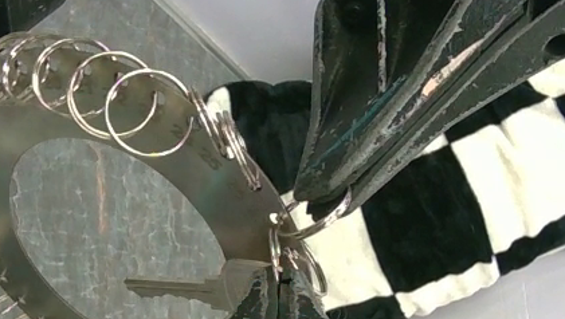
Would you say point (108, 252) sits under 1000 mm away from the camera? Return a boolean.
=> True
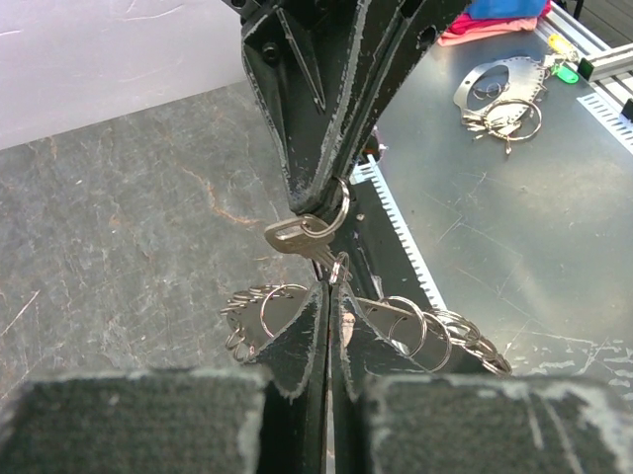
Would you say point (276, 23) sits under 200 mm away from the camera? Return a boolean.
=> True
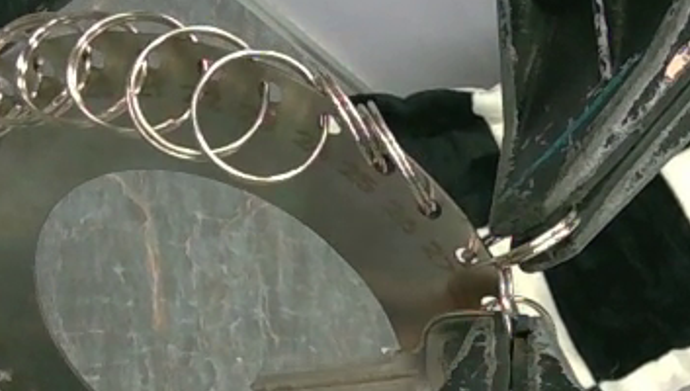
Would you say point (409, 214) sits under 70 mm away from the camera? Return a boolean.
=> False
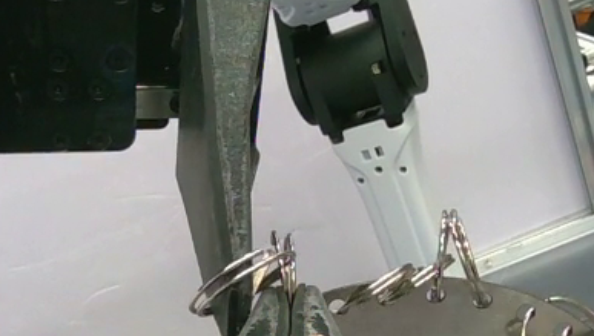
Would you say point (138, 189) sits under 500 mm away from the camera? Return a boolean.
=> False
